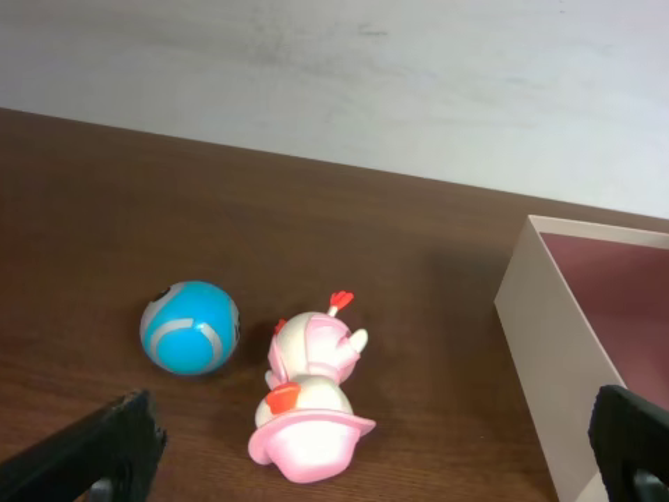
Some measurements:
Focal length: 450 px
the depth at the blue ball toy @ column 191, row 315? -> 26.6 cm
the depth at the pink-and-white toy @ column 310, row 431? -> 22.7 cm
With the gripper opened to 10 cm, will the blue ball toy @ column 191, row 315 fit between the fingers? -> yes
